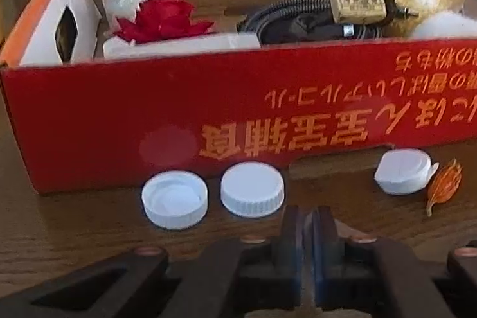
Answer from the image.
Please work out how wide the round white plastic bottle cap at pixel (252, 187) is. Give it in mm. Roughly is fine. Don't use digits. Twenty-nine millimetres
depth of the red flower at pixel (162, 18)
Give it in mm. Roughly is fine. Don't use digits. Two hundred seventy-seven millimetres
